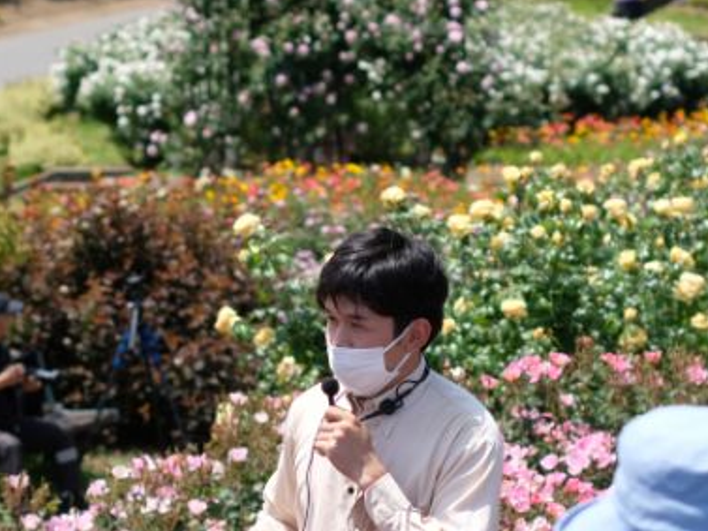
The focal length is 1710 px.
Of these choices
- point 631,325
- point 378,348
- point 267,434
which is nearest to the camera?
point 378,348

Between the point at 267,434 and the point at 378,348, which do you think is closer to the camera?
the point at 378,348

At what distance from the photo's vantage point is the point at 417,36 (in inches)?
533

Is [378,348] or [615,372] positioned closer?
[378,348]

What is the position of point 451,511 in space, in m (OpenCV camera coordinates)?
(0.17, 0.43, 3.00)

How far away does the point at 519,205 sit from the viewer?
22.8 feet

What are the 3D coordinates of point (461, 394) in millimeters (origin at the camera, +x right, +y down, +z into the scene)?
(191, 232, 3064)

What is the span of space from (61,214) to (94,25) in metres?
20.9

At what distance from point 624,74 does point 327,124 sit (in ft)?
13.1

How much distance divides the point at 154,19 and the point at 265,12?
150 inches

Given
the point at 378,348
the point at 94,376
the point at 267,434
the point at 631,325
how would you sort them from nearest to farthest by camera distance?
the point at 378,348 → the point at 267,434 → the point at 631,325 → the point at 94,376

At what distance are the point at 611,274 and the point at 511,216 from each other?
57 cm

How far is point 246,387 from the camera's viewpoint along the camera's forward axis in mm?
8091

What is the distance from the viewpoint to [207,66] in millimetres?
13769

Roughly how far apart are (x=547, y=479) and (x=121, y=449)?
4.43m

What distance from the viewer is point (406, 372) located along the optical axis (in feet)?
10.1

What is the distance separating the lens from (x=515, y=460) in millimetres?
4556

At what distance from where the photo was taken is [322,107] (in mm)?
13646

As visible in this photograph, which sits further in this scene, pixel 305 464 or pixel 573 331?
pixel 573 331

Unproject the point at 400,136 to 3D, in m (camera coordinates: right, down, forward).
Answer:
(0.38, -1.05, 13.96)

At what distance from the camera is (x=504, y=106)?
1470cm

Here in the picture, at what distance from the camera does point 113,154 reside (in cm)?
1545

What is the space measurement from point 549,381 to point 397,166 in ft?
28.2
